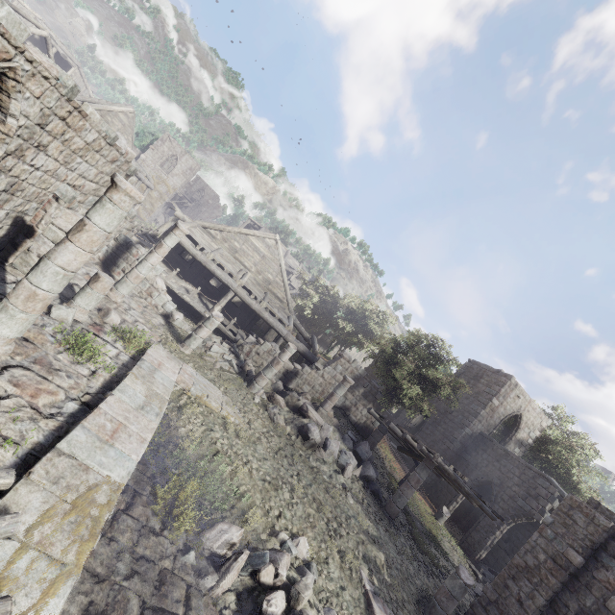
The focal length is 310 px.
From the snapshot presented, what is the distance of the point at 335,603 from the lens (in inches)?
291

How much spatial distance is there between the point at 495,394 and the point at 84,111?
26.7 meters

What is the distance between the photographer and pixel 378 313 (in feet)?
101

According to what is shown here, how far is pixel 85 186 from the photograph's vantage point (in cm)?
943

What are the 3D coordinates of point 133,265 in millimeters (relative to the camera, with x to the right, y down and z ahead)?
(-8242, -1975, 14531)

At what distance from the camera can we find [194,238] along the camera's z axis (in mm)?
17453

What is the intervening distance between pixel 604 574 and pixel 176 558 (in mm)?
12677

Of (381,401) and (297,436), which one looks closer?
(297,436)

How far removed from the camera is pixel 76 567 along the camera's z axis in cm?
368

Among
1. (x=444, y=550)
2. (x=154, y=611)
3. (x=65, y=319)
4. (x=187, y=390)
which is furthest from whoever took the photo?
(x=444, y=550)

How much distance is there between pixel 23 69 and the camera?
17.4ft

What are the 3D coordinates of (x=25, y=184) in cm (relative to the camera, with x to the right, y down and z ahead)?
(-672, -294, 733)

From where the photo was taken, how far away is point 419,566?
11719 millimetres

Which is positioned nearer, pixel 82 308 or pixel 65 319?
pixel 65 319

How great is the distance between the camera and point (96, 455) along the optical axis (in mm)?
5098

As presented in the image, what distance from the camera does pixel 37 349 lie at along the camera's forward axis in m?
6.59

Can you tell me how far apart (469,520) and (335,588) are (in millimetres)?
19300

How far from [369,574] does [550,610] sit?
6.22m

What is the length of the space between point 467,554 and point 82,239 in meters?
24.1

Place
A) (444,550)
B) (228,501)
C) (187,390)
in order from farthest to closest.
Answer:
(444,550) > (187,390) > (228,501)

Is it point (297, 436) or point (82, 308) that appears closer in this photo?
point (82, 308)

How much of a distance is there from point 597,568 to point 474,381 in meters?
15.7

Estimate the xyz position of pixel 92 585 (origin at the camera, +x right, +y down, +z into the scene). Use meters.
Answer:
(-2.95, 3.82, 4.22)
